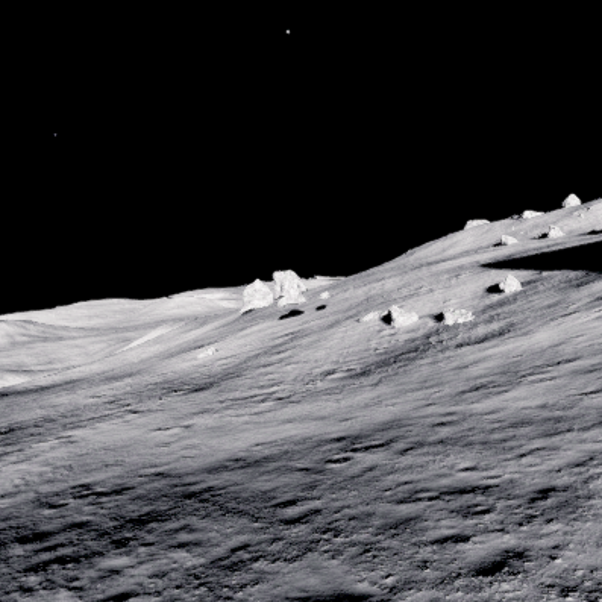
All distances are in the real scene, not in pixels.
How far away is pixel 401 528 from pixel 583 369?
10313mm

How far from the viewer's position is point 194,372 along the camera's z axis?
4014cm

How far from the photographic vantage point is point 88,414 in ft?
106

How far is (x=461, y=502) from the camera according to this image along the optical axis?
8.98 metres

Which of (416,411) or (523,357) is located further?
(523,357)

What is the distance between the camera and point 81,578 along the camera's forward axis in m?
8.68

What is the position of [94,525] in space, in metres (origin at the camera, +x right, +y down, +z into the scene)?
(-5.37, 5.88, 11.61)

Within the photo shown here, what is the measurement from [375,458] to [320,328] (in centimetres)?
3011

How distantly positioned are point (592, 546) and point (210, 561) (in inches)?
246

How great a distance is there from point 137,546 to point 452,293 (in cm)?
3237

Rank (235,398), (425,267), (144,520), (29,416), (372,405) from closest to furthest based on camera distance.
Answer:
(144,520) < (372,405) < (235,398) < (29,416) < (425,267)

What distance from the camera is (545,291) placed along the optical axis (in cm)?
2908

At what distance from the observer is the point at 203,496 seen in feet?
40.0

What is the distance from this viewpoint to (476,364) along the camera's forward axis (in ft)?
65.8

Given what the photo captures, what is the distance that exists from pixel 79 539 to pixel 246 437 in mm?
7669

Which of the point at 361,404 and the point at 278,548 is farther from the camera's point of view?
the point at 361,404

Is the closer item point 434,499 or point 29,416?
point 434,499

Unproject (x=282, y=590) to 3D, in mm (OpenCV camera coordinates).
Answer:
(-283, 4573, 7075)

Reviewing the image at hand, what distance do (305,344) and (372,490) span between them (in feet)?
89.5

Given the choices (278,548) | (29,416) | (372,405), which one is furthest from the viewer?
(29,416)

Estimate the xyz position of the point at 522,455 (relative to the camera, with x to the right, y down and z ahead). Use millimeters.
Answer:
(4804, 3453, 10607)

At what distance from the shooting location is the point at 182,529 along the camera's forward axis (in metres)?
10.2

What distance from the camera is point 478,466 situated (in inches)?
416
